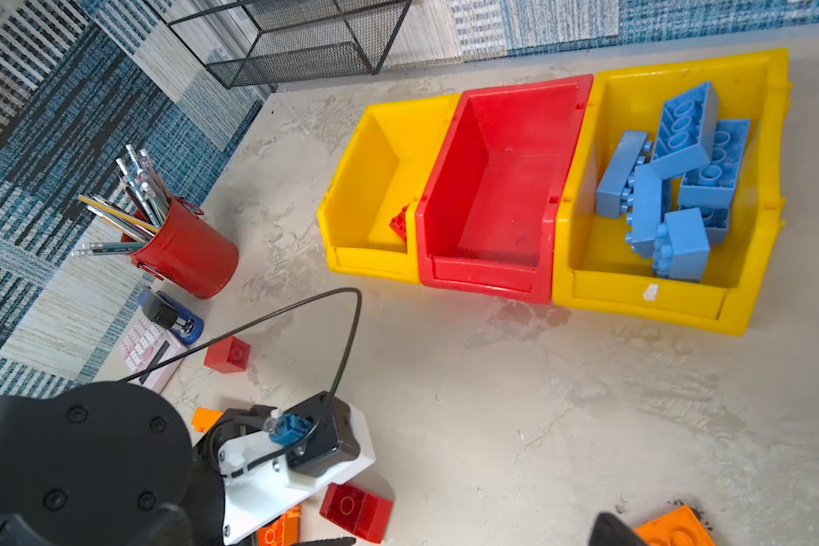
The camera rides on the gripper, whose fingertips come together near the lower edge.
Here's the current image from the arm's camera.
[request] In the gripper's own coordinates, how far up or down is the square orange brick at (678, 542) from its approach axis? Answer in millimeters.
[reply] down: 145
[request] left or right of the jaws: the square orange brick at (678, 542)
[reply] right
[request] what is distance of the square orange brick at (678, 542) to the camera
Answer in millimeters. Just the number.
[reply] 251
